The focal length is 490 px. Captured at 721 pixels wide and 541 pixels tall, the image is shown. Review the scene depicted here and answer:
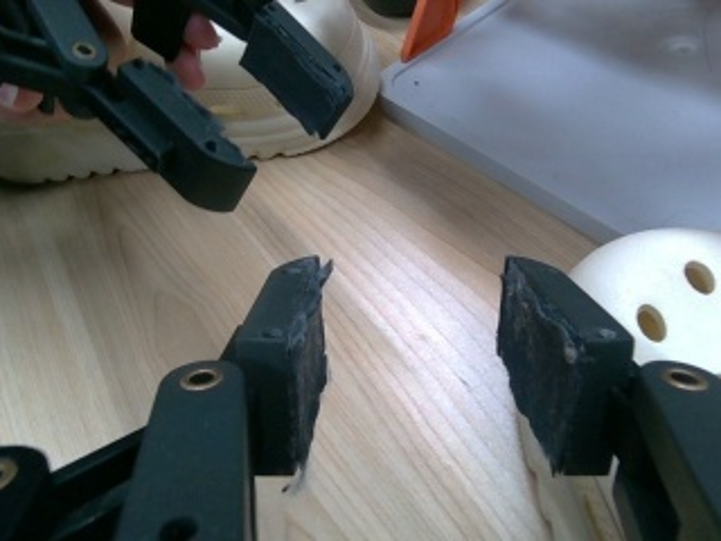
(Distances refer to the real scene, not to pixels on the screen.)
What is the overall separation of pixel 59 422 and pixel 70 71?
157mm

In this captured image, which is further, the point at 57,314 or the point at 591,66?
the point at 591,66

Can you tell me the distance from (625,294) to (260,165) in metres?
0.21

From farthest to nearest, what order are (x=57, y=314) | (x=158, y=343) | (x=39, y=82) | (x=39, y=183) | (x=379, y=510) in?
(x=39, y=183), (x=57, y=314), (x=158, y=343), (x=379, y=510), (x=39, y=82)

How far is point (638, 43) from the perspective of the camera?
0.27 metres

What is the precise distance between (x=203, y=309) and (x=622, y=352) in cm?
19.4

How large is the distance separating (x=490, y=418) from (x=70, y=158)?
274 mm

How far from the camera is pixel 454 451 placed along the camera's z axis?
6.79 inches

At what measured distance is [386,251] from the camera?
9.02 inches

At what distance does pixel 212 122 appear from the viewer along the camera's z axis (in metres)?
0.13

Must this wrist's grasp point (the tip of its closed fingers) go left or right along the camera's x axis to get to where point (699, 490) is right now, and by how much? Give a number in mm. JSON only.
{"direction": "right", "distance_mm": 23}

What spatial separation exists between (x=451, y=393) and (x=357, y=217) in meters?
0.10

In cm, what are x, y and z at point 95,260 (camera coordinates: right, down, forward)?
(-14.0, -0.5, 26.2)

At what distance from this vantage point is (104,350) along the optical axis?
22.7cm

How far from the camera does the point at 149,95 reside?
120mm

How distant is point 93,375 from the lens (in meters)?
0.22

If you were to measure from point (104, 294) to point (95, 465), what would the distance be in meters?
0.21

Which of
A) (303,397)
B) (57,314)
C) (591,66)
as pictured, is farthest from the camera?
(591,66)

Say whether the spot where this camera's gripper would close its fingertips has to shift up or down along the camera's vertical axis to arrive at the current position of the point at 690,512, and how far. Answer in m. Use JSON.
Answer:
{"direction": "down", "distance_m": 0.019}

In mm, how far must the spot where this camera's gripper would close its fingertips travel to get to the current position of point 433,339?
91

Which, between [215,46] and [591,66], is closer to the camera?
[215,46]

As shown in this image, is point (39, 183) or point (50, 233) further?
point (39, 183)

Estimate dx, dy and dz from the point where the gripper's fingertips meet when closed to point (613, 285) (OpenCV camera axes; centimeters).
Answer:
(5.6, -0.2, 1.7)

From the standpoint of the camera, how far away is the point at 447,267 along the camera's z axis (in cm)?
21.8

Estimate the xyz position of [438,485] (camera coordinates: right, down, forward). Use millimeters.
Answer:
(27, 74, 167)

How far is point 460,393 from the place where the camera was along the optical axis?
0.603 ft

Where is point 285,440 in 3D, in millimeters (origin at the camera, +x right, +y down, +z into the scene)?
(-11, 26, 74)
